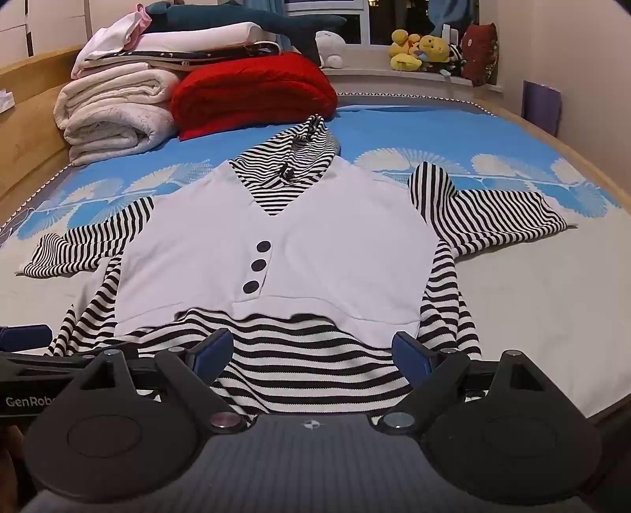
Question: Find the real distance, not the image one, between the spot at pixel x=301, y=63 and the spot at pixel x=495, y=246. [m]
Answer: 0.894 meters

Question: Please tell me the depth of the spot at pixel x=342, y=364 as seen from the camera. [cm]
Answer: 26.7 centimeters

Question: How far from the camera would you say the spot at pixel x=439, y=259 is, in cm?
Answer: 35.8 centimeters

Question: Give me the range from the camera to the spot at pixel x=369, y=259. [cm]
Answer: 37.5 centimeters

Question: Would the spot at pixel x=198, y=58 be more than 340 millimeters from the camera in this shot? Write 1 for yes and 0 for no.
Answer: 1

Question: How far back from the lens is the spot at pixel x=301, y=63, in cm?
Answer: 87.2 centimeters

